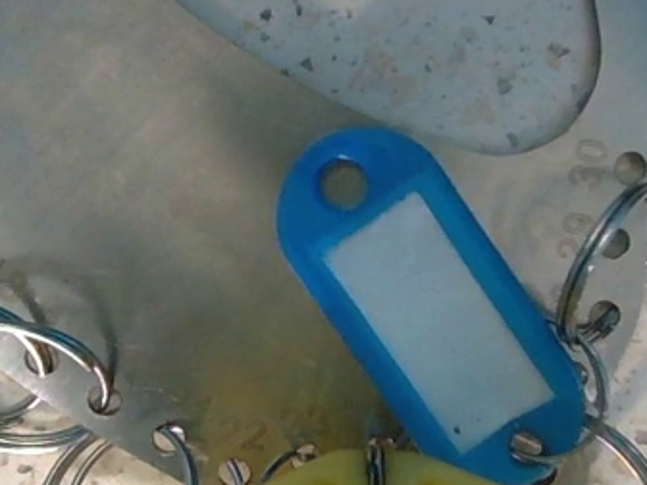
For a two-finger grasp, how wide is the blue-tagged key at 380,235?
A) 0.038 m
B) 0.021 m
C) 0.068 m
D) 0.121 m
B
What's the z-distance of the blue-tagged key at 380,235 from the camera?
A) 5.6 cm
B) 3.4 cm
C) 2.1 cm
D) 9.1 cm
D
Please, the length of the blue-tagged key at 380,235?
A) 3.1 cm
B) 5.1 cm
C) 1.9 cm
B
